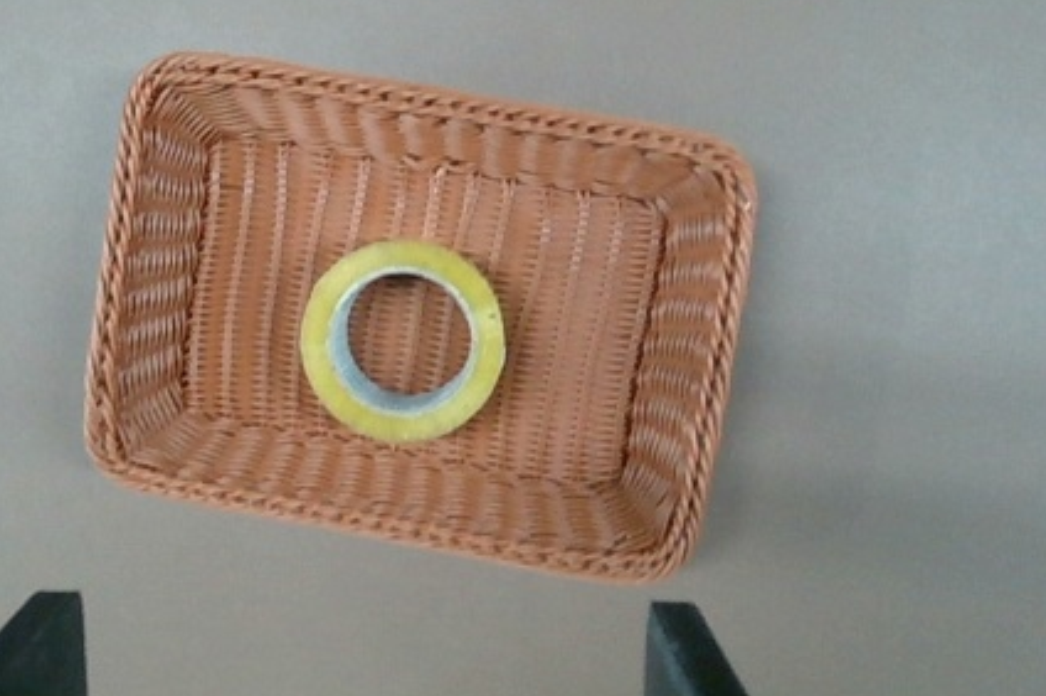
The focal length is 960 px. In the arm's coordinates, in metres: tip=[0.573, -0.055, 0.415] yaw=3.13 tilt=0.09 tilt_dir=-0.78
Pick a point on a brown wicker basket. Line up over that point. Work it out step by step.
Brown wicker basket: at (608, 230)
Spot straight below the gripper: (455, 387)
Offset right in the image: about 0.090 m
Offset up in the image: about 0.087 m
Image right, in the arm's axes = (cos(yaw), sin(yaw)) = (cos(3.13), sin(3.13)) = (-1.000, 0.012)
Image up, in the arm's axes = (-sin(yaw), cos(yaw)) = (-0.012, -1.000)
Move = offset right * image right + offset up * image up = 0.090 * (-1.000, 0.012) + 0.087 * (-0.012, -1.000) = (-0.091, -0.086) m
New position = tip + move = (0.573, -0.055) + (-0.091, -0.086) = (0.482, -0.141) m
Distance to move = sqrt((-0.091)^2 + (-0.086)^2) = 0.125 m
Lined up already (within 0.02 m)? 0.125 >= 0.02, so no
